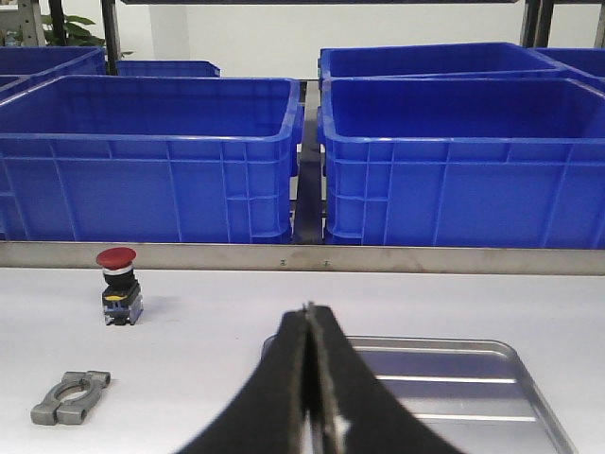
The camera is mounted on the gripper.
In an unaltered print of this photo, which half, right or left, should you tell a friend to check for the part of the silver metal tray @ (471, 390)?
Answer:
Right
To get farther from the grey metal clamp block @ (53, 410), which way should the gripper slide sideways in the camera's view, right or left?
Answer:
Right
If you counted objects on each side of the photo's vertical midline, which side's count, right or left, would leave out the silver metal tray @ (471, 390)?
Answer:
Left
